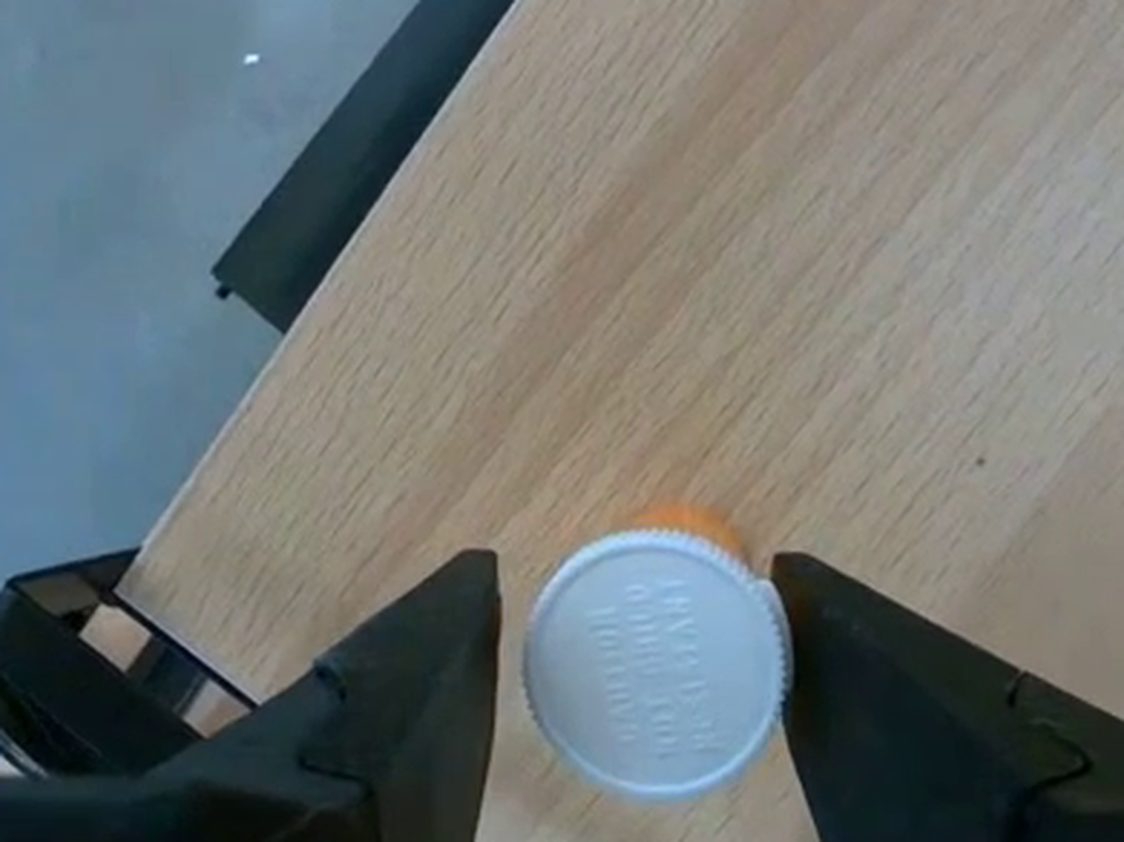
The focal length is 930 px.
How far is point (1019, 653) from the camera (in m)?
0.147
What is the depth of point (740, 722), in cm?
8.4
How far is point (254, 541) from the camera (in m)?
0.159
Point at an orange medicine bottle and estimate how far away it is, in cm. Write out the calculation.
Pixel: (653, 665)
Opposite edges: (538, 728), (780, 595)
Size in the image = √((780 − 538)² + (728 − 595)²) = 276 px
True size ≈ 2.6 cm
Distance from the camera = focal length × true size ÷ size in the image = 930 × 2.6 ÷ 276 = 8.8 cm
